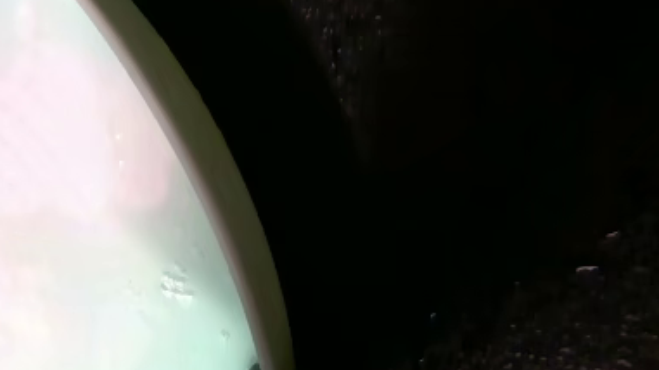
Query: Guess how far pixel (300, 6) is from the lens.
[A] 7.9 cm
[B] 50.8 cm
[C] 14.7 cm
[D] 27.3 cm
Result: A
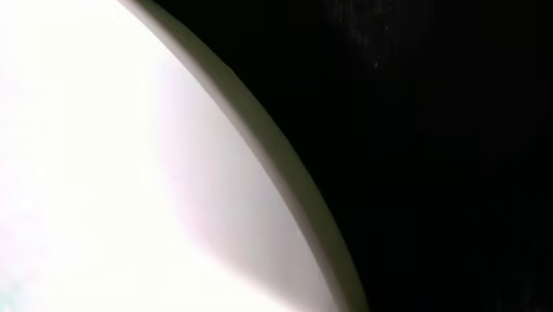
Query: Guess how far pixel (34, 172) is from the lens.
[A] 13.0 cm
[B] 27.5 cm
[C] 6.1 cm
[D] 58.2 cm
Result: A
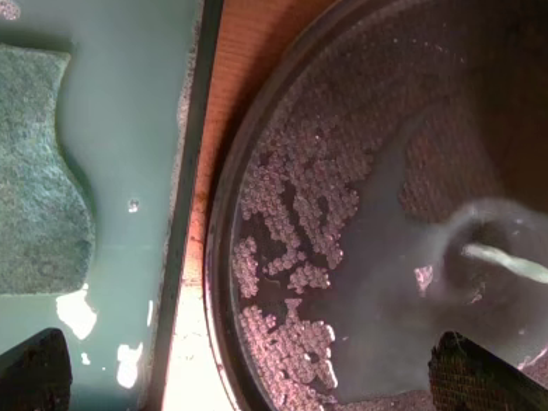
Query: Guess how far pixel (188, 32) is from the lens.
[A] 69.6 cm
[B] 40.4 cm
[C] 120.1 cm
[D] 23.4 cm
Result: D
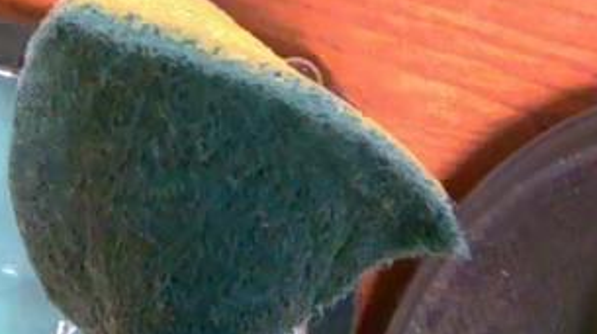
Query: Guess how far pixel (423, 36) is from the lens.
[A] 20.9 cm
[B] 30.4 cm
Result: B
